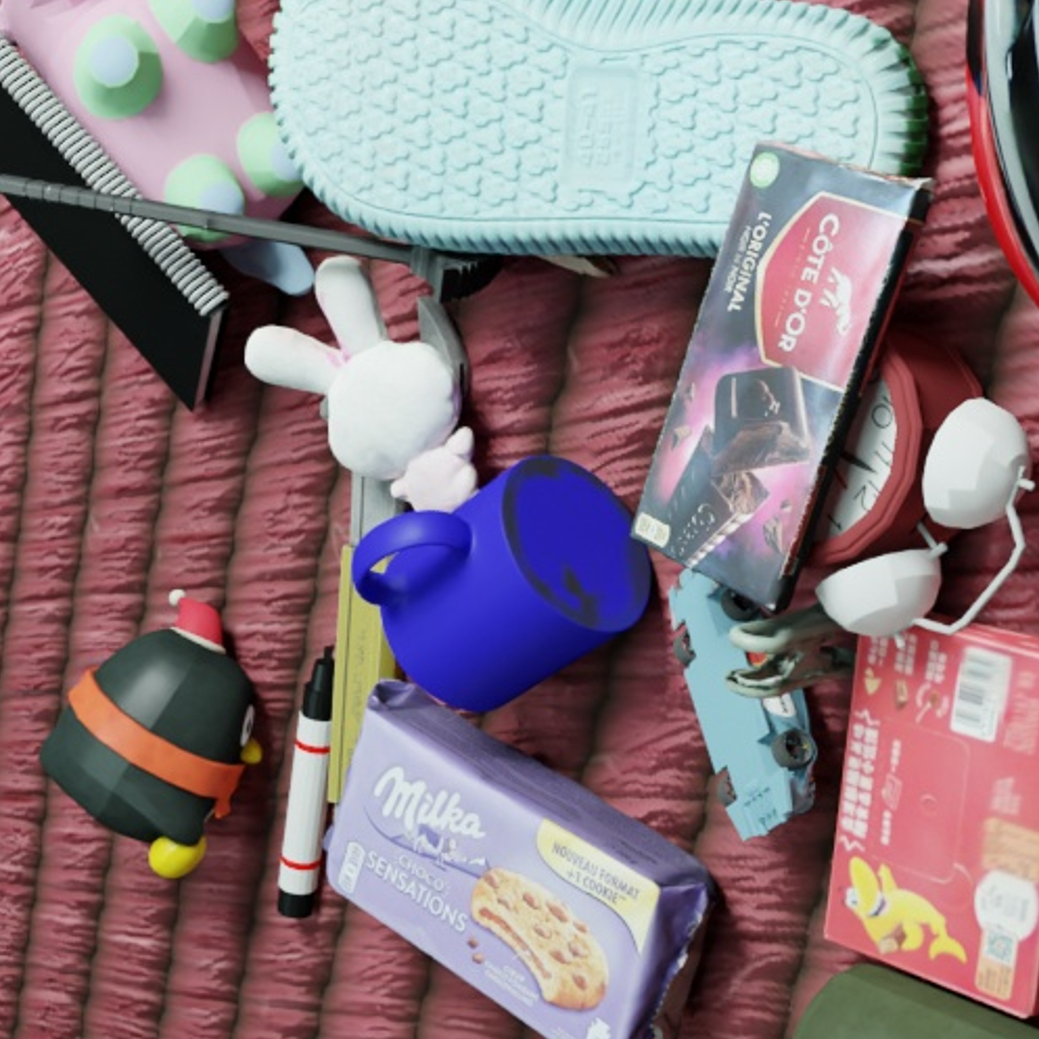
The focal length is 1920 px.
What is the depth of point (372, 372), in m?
0.820
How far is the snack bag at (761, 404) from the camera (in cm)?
67.0
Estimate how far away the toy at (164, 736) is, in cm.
97.0
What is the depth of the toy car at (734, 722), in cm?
74.7
